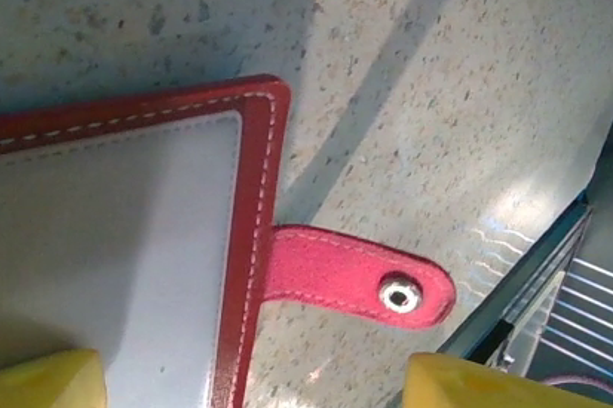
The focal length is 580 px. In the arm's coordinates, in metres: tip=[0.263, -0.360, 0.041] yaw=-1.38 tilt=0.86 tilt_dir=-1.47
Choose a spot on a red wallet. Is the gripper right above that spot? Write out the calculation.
Red wallet: pixel (141, 245)
Where the gripper would land: (167, 320)
Error right in the picture ≈ -0.003 m
Error up in the picture ≈ 0.019 m
Picture right, in the arm's axes = (cos(yaw), sin(yaw)) = (cos(-1.38), sin(-1.38)) = (0.190, -0.982)
Picture up, in the arm's axes = (-sin(yaw), cos(yaw)) = (0.982, 0.190)
Move = error right · picture right + error up · picture up = -0.003 · (0.190, -0.982) + 0.019 · (0.982, 0.190) = (0.018, 0.007) m
New position = tip + move = (0.263, -0.360) + (0.018, 0.007) = (0.281, -0.353) m
Distance to move = √(0.018² + 0.007²) = 0.019 m
Lined up (within 0.02 m)? 0.019 < 0.02, so yes
